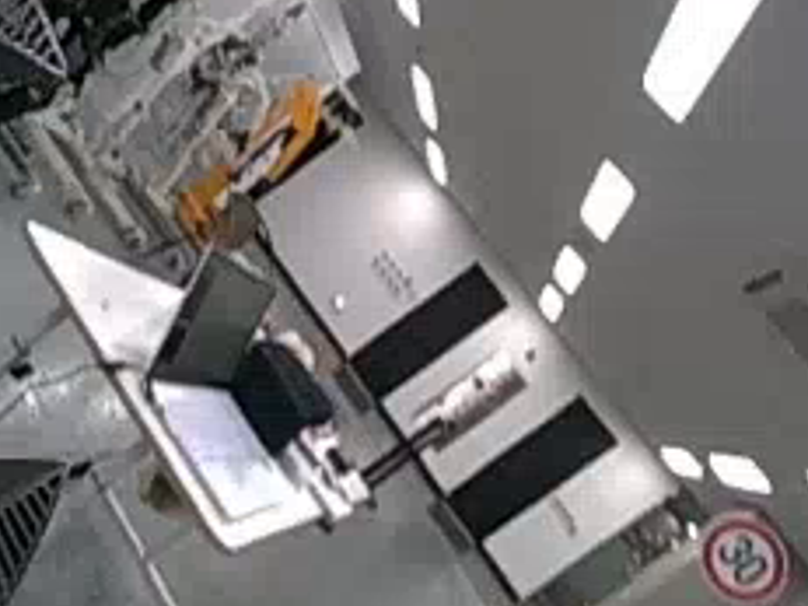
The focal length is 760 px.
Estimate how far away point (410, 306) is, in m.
9.100
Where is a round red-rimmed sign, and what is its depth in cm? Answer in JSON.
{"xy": [746, 558], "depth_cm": 419.1}
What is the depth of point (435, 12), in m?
5.797
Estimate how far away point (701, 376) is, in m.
5.970
